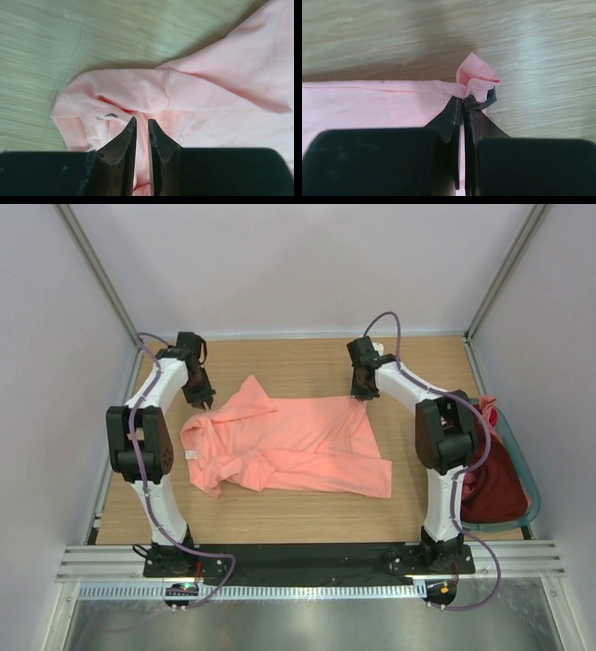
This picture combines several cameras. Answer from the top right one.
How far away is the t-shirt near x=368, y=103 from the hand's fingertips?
About 10.2 cm

